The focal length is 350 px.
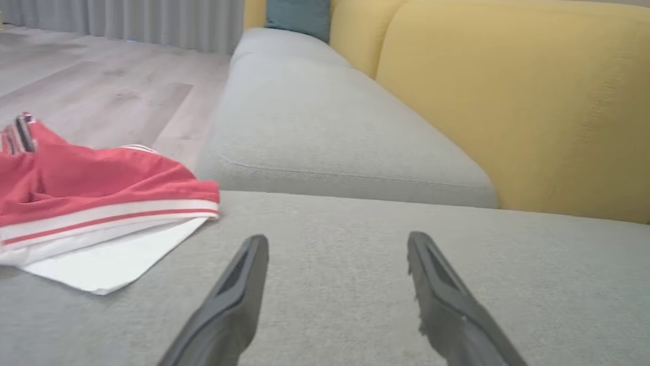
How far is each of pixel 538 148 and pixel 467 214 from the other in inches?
12.54

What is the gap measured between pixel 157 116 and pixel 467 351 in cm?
178.8

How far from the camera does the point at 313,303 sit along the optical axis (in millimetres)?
247

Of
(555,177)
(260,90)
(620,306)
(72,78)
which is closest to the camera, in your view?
(620,306)

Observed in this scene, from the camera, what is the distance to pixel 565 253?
1.206 feet

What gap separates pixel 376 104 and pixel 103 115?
124.7 centimetres

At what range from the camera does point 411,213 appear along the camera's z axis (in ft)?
1.346

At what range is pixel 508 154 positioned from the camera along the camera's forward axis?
27.85 inches

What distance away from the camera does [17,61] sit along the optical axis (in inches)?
82.70

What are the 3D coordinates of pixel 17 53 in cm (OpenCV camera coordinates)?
(-191.7, -80.9, 224.6)

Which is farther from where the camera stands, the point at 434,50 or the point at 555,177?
the point at 434,50

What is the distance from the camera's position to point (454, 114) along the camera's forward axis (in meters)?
0.918

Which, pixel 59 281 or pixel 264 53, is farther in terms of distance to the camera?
pixel 264 53

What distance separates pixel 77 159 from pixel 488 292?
0.350 m

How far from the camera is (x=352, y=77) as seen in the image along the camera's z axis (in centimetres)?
123.6

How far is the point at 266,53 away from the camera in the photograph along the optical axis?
144.9cm

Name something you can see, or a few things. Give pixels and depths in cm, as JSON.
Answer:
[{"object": "grey woven sofa seat", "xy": [343, 343], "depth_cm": 21.9}, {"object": "garment", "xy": [90, 180], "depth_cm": 28.7}]

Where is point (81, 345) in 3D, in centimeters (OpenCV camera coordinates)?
(-14.0, 9.3, 19.5)
